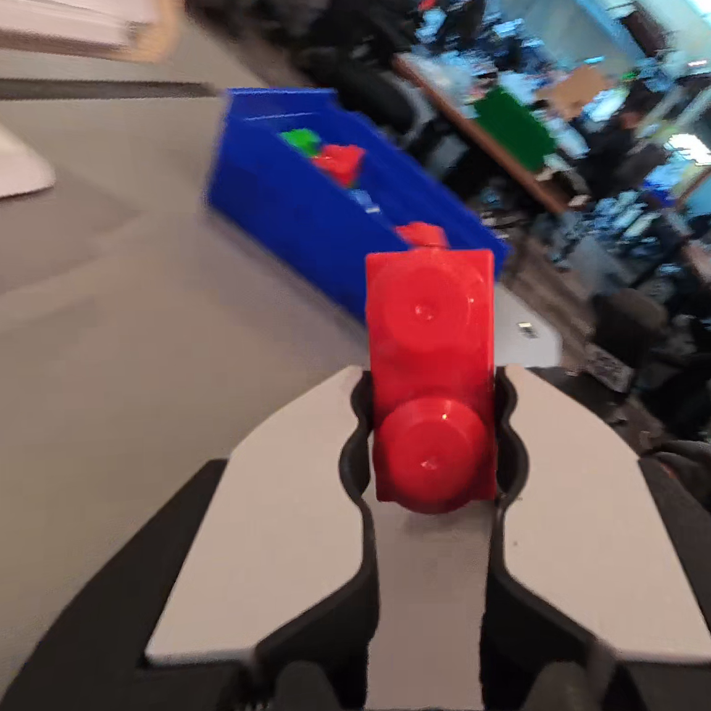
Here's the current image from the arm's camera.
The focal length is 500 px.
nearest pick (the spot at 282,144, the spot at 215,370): The spot at 215,370.
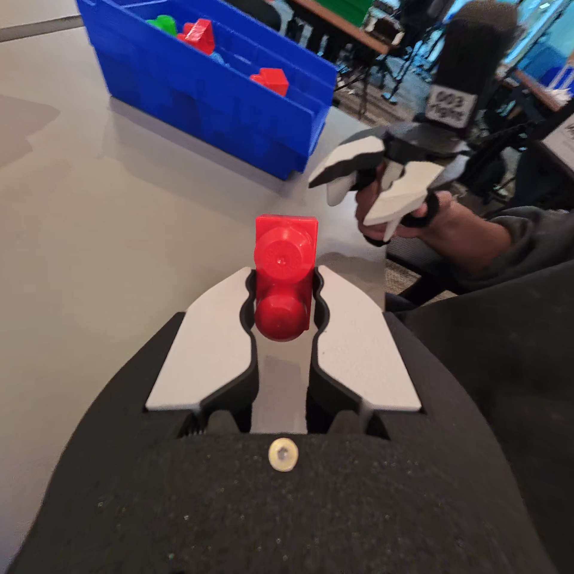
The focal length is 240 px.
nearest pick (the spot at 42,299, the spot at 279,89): The spot at 42,299.
